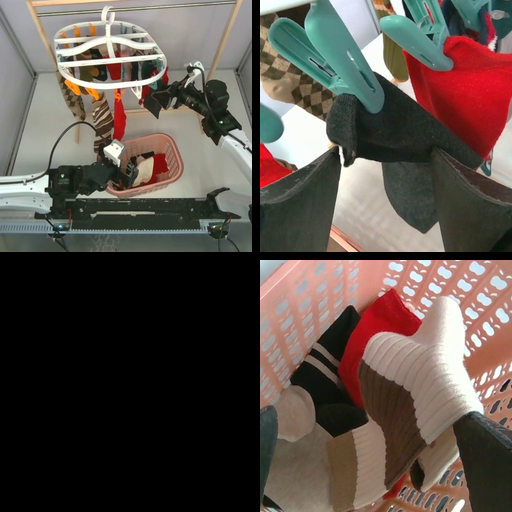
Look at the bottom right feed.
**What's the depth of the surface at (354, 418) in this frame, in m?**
Roughly 0.285 m from the viewpoint.

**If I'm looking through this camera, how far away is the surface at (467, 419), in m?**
Its depth is about 0.131 m.

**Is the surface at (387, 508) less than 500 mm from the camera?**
yep

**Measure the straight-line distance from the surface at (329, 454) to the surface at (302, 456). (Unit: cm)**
Estimated: 2.4 cm.

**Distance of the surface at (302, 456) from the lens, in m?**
The depth is 0.262 m.

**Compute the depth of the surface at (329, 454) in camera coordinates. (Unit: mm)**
Around 264 mm.

